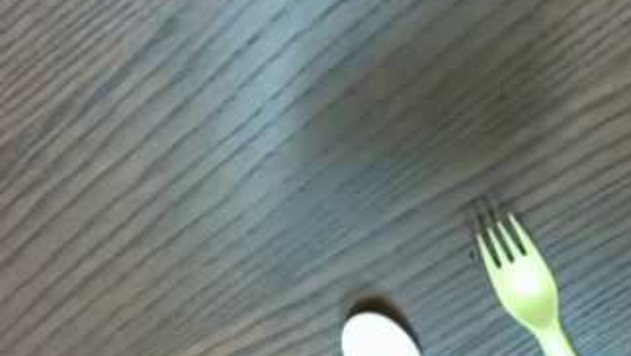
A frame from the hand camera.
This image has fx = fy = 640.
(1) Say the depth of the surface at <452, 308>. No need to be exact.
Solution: Its depth is about 11 in.
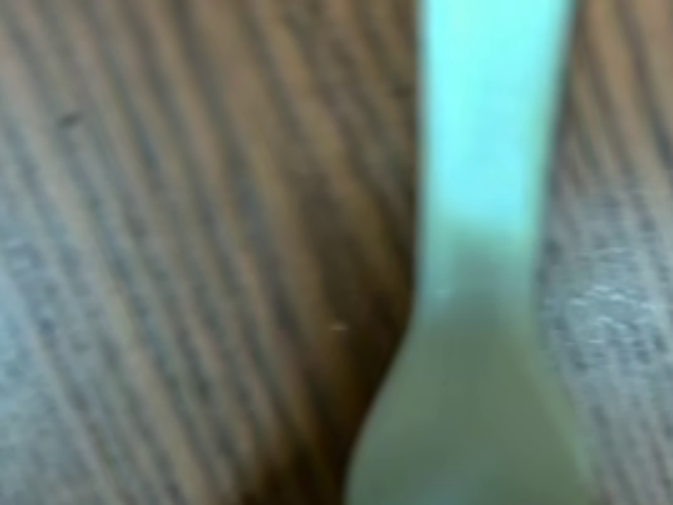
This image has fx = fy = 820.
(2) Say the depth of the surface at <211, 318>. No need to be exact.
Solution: Its depth is about 4 in.
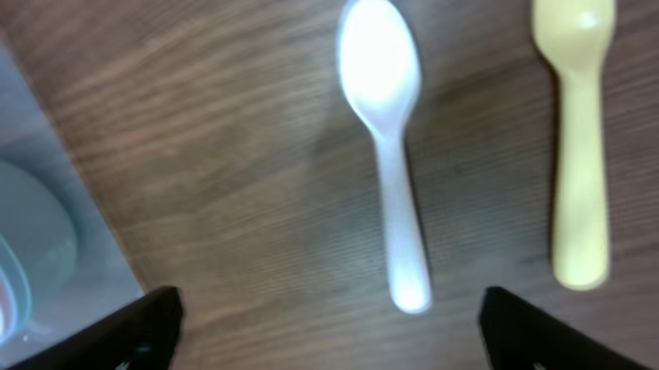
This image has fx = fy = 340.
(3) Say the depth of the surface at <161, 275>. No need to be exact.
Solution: Its depth is about 9 in.
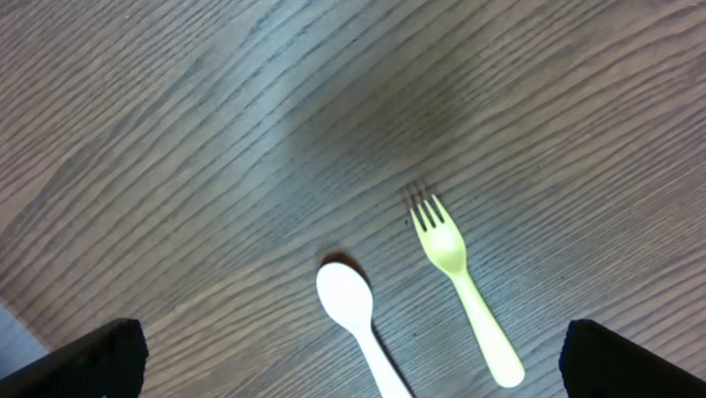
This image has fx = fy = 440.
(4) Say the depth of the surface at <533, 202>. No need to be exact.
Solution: Its depth is about 11 in.
